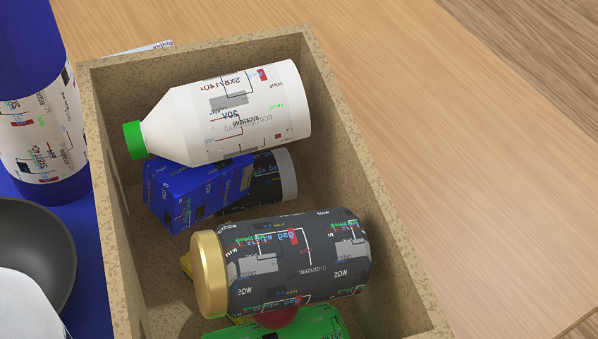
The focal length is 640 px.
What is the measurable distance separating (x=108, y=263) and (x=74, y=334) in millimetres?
183

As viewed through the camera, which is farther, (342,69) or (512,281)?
(342,69)

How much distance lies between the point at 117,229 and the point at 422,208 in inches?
12.86

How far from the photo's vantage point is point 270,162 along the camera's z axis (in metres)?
0.610

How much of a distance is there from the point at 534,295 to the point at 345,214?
255 mm

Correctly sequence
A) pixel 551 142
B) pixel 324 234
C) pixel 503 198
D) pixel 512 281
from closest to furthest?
pixel 324 234, pixel 512 281, pixel 503 198, pixel 551 142

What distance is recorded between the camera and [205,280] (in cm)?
41.0

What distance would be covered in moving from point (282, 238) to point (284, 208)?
0.213 metres

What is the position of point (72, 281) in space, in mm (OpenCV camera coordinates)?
(-190, 94, 535)

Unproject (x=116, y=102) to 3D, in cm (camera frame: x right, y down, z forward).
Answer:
(-15.8, -5.8, 55.3)

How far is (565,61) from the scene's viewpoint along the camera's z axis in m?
2.155

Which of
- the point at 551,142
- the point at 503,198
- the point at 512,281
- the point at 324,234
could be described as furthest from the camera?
the point at 551,142

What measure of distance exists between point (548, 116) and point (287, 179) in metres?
0.334

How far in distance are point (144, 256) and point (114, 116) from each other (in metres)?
0.135

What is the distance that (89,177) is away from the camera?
0.634m

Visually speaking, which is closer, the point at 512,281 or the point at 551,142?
the point at 512,281

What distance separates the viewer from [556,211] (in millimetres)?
660

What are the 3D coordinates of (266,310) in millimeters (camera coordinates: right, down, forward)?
(-22, 96, 436)

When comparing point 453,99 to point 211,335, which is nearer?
point 211,335

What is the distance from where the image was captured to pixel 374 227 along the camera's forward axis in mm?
473

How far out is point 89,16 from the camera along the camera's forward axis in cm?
80.3

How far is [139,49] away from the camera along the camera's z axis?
2.417 ft

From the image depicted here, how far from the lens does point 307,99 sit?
583mm
